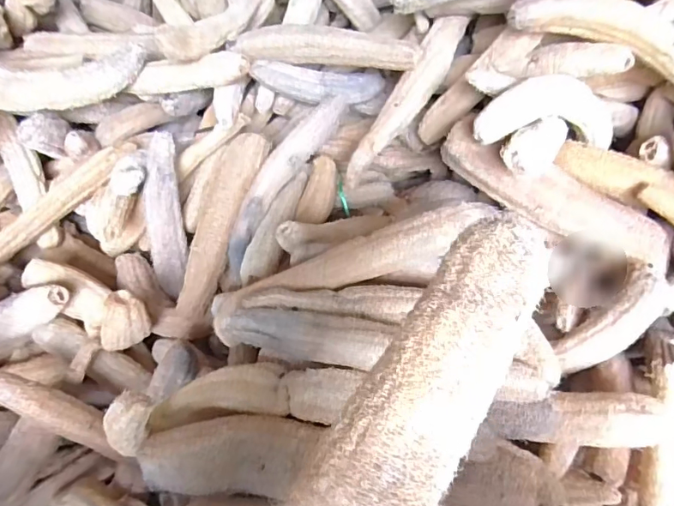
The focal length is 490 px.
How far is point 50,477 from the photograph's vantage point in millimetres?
921

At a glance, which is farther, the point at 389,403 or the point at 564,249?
the point at 564,249

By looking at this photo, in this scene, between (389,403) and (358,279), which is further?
(358,279)

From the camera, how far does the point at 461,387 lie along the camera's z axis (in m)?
0.319

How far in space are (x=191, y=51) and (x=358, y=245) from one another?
605 mm

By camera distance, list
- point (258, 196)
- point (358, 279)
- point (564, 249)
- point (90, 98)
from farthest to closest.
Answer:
point (90, 98), point (258, 196), point (564, 249), point (358, 279)

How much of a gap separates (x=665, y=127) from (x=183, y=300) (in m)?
1.057

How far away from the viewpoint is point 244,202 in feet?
3.228

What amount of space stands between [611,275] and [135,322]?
33.56 inches

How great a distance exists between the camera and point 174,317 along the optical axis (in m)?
1.003

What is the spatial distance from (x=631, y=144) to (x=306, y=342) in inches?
35.80

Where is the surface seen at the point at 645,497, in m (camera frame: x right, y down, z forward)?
(0.456, 0.362, 0.725)

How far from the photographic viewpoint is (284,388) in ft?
1.984

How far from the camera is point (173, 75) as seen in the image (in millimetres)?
1092

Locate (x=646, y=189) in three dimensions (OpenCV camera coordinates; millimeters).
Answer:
(552, -112, 872)

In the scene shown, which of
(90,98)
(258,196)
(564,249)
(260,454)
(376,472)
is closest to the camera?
(376,472)

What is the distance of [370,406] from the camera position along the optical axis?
319 mm

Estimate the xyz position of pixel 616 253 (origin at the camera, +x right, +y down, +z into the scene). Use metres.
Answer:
(0.485, 0.001, 0.848)

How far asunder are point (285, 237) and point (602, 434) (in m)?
0.578

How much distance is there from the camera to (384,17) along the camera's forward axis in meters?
1.241

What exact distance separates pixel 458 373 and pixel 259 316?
349 millimetres

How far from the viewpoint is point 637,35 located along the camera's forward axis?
0.786 meters

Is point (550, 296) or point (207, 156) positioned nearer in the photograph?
point (550, 296)
